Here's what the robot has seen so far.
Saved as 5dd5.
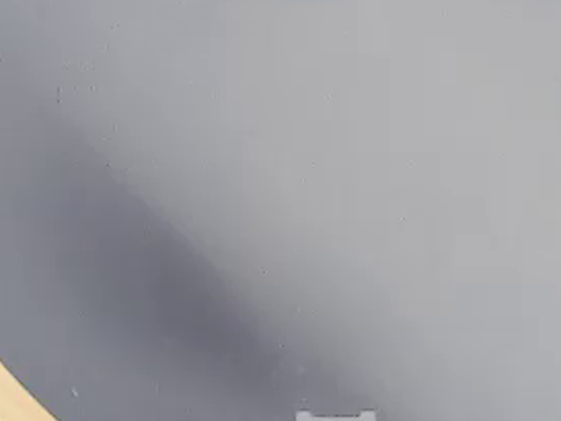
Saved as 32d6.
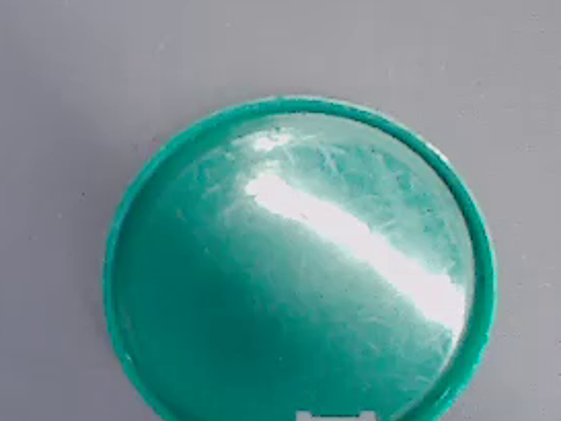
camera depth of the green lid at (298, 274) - 5.0 in.
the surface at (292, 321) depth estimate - 5.0 in.
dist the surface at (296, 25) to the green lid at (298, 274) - 2.2 in.
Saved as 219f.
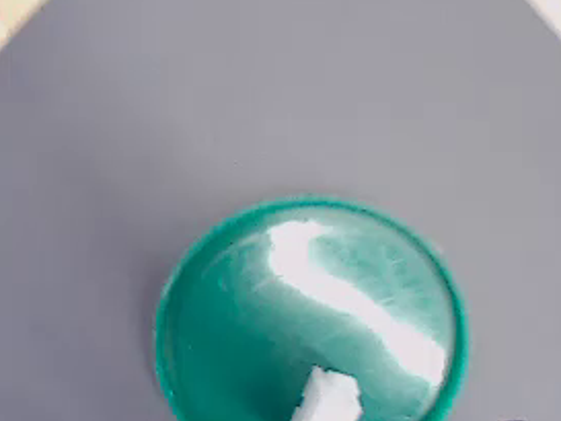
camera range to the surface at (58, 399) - 6.4 in.
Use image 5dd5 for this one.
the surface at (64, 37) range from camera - 4.4 in.
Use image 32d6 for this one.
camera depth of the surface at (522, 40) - 5.0 in.
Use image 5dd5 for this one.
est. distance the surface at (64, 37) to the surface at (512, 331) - 4.6 in.
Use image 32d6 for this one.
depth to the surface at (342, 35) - 5.1 in.
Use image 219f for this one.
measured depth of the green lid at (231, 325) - 6.2 in.
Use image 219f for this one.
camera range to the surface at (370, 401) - 6.1 in.
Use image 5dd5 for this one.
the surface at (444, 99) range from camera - 4.3 in.
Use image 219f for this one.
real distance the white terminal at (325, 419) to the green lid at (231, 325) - 1.5 in.
